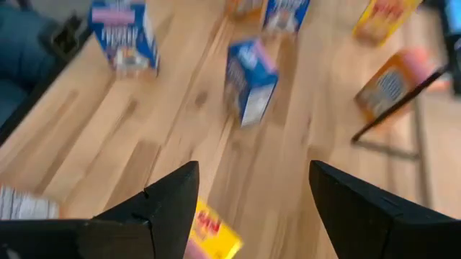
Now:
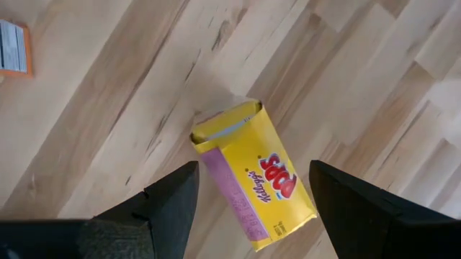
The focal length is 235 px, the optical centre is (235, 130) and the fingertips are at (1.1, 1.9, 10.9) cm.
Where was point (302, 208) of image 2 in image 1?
[234, 241]
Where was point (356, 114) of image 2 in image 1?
[289, 192]
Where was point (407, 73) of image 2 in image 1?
[308, 155]
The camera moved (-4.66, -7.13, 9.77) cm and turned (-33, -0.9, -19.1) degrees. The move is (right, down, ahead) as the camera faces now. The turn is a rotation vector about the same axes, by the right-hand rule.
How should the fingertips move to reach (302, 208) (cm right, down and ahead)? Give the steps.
In image 1: (234, 241)
Lens distortion: small
Without the rotation = (234, 241) rotated by (33, 0.9, 19.1) degrees = (226, 95)
Parallax in y = 95 - 208 = -113 px
Pixels from centre = 95 - 130 = -35 px
Depth = (focal length * move down - pixels from centre * move ahead) / parallax = (235 * (-7.13) - (-35) * 9.77) / (-113) = (-1675.55 - (-341.95)) / (-113) = -1333.6 / (-113) = 11.8 cm
Right of the camera = (x - centre x) * depth / focal length = (302 - 235) * 11.8 / 235 = 3.4 cm
Down from the camera = (y - centre y) * depth / focal length = (208 - 130) * 11.8 / 235 = 3.9 cm
From the fingertips = (right, down, depth) - fingertips = (3.4, 3.9, 11.8) - (1.1, 1.9, 10.9) = (2.3, 2.0, 0.9) cm
Is that point where the fingertips would close? no
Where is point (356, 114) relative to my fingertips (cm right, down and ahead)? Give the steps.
In image 1: (289, 192)
Lens distortion: small
Without the rotation = (289, 192) rotated by (33, 0.9, 19.1) degrees = (292, 71)
Parallax in x = 292 - 356 = -64 px
Pixels from centre = 292 - 235 = 57 px
Depth = (focal length * move right - pixels from centre * move ahead) / parallax = (235 * (-4.66) - 57 * 9.77) / (-64) = (-1095.1 - 556.89) / (-64) = -1651.99 / (-64) = 25.8 cm
Right of the camera ~ 13.4 cm
Down from the camera ~ -1.7 cm
From the fingertips = (right, down, depth) - fingertips = (13.4, -1.7, 25.8) - (1.1, 1.9, 10.9) = (12.3, -3.6, 14.9) cm
Is that point where the fingertips would close? no
